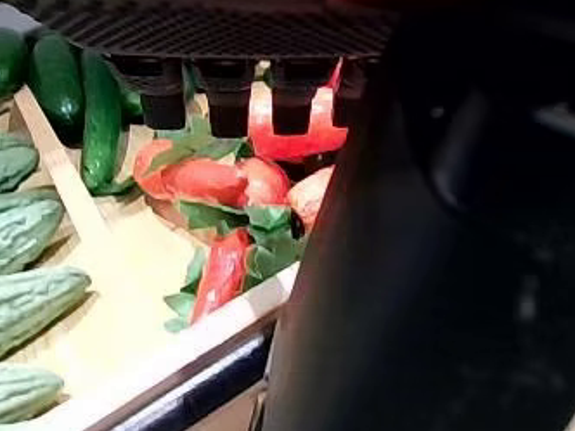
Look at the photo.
Nearer to camera: the point at (186, 142), or the point at (232, 289)?
the point at (232, 289)
What distance separates the point at (132, 33) from the point at (186, 142)?
26.0 centimetres
the point at (132, 33) or the point at (78, 111) nearer to camera
the point at (132, 33)
